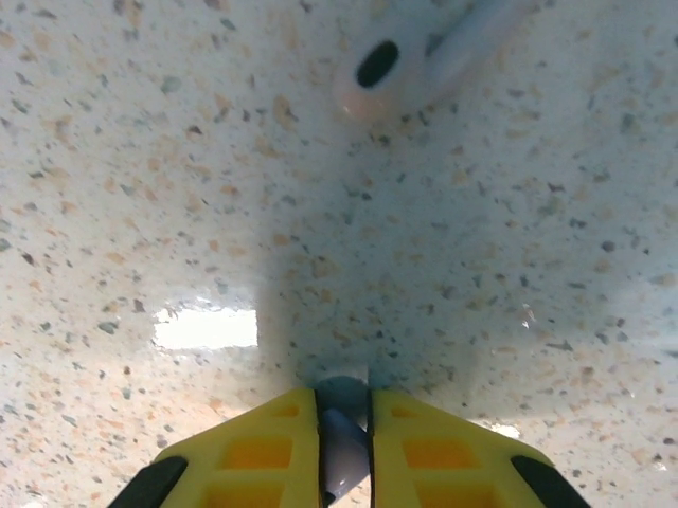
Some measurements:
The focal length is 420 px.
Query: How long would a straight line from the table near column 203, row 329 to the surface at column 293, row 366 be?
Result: About 0.8 inches, straight-line.
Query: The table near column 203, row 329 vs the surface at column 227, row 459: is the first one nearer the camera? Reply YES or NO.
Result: NO.
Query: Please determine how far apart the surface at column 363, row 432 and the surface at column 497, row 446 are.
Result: That's roughly 1.3 inches.
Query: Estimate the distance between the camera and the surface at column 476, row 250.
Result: It's roughly 3.1 inches from the lens.
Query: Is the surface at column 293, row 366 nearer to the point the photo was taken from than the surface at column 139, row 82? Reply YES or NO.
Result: NO.
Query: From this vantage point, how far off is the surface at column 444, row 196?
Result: 2.9 inches, roughly.
